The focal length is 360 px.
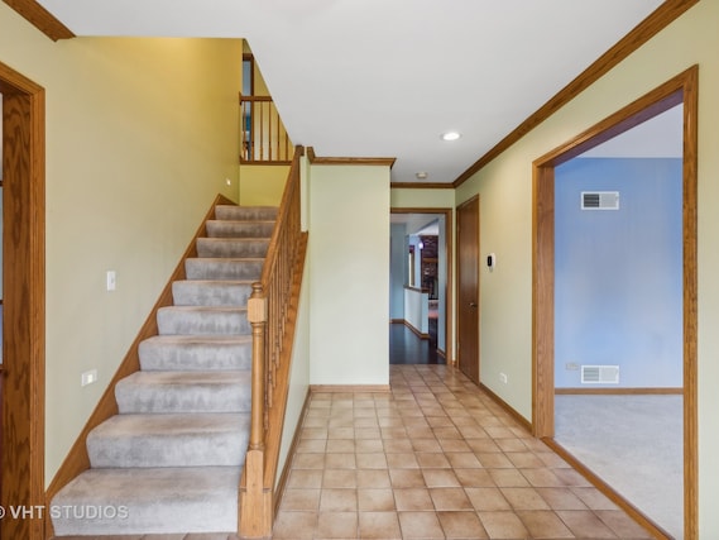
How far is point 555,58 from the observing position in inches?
84.1

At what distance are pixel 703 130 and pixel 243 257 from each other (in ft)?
11.4

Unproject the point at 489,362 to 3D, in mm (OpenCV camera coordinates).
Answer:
(1412, 1005, 3977)

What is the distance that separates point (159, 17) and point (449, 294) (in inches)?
178

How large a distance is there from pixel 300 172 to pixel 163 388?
7.27 feet

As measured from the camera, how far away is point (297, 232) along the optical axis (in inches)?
139

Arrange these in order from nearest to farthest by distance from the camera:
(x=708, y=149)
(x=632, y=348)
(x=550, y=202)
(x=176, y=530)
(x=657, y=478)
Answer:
(x=708, y=149) < (x=176, y=530) < (x=657, y=478) < (x=550, y=202) < (x=632, y=348)

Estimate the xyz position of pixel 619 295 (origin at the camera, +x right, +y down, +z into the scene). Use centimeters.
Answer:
(289, 28, 409)

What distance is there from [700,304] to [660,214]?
3.23 metres

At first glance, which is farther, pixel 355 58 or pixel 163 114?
pixel 163 114

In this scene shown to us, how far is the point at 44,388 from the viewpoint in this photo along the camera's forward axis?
176cm

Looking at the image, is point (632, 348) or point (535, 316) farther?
point (632, 348)

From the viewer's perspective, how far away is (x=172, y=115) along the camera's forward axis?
3.27 m

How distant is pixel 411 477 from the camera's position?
7.79ft

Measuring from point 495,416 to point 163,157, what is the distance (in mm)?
3768

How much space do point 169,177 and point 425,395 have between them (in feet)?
11.0

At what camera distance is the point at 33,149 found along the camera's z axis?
171 centimetres

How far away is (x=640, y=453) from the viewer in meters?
2.72

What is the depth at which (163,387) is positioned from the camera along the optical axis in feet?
7.69

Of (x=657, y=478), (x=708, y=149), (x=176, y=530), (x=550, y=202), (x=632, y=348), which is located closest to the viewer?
(x=708, y=149)

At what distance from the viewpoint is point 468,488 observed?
2.26m

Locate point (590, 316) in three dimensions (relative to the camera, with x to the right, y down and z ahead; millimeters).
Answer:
(2574, 522, 4097)

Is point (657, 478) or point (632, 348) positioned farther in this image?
point (632, 348)
